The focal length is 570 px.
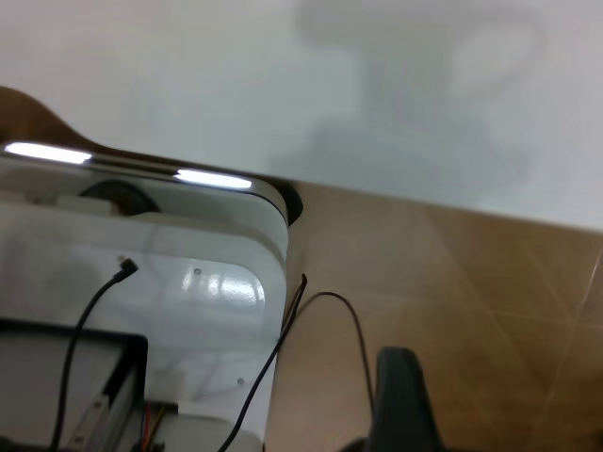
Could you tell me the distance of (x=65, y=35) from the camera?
344 millimetres

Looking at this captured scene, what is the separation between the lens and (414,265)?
85.1cm

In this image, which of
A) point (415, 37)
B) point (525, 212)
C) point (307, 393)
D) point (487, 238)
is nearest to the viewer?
point (415, 37)

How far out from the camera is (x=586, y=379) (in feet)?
3.072

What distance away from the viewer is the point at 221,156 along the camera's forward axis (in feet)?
1.209

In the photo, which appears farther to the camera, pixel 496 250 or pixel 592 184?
pixel 496 250

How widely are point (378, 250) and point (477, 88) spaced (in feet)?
1.641

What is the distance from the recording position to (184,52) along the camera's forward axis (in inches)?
13.69

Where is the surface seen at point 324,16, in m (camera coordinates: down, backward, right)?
(-0.127, -0.341, 0.017)

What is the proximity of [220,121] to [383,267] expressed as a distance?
53.6cm

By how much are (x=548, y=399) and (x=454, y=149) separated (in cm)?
73.7

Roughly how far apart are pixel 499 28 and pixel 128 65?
0.224m

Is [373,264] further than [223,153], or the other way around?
[373,264]

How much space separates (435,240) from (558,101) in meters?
0.490

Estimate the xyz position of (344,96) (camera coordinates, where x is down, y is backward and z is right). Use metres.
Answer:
(-0.084, -0.357, 0.030)

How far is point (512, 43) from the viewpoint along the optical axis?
1.138 ft

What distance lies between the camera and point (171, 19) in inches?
13.45

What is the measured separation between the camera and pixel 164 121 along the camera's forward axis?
0.361 m

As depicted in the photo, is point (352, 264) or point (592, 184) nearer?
point (592, 184)

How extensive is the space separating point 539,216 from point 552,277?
1.770 ft

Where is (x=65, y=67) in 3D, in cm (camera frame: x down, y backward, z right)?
(-9.9, -35.1, -14.0)

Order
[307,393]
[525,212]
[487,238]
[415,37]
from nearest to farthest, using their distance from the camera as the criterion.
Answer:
1. [415,37]
2. [525,212]
3. [487,238]
4. [307,393]

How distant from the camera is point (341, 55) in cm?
34.8
